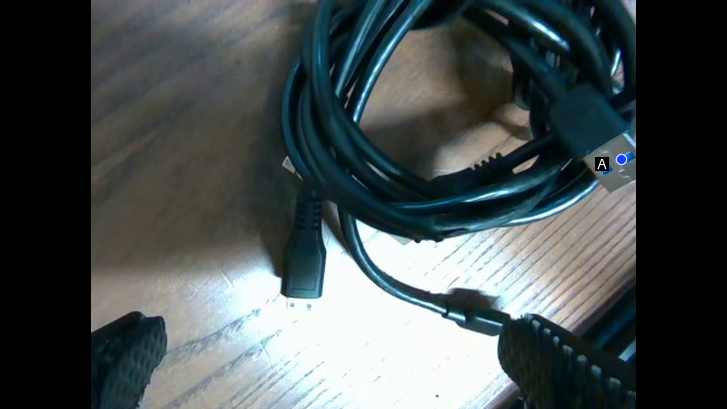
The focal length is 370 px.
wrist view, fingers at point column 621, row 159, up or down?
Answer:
up
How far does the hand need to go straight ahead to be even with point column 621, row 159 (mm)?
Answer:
25 mm
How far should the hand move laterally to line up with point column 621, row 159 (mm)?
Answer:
right: 80 mm
